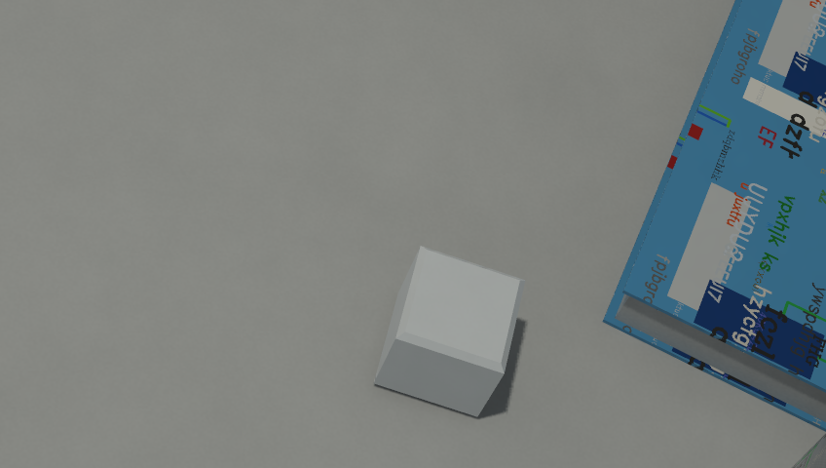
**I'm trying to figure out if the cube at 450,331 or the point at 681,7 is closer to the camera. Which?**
The cube at 450,331 is the nearer one.

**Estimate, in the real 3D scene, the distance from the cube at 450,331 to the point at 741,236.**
About 0.077 m.

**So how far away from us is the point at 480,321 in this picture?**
The camera is 0.361 m from the point at 480,321.

